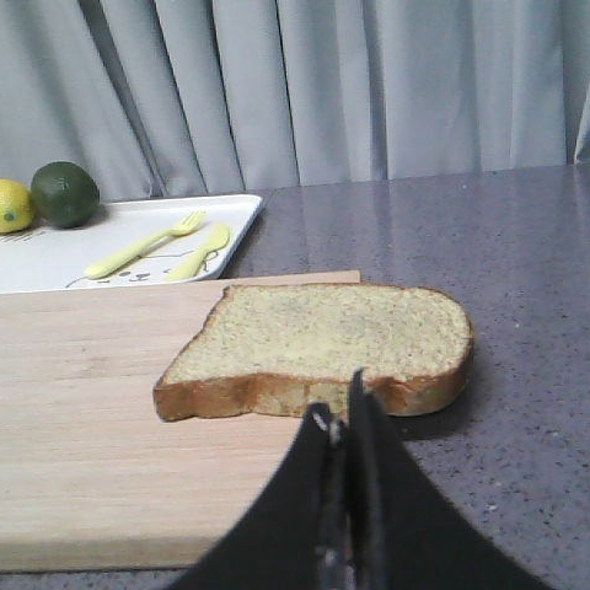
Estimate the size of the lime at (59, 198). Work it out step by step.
Real size ≈ 6.4 cm
Endpoints: (42, 216), (86, 172)
Size in pixels = √((86 - 42)² + (216 - 172)²) = 62 px
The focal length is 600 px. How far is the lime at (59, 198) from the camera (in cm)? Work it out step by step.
Distance = focal length × real size / size in pixels = 600 × 6.4 / 62 = 61.9 cm
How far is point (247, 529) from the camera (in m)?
0.073
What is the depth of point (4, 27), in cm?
70.6
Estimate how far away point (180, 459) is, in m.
0.249
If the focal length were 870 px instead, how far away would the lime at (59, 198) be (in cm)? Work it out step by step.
Distance = focal length × real size / size in pixels = 870 × 6.4 / 62 = 89.8 cm
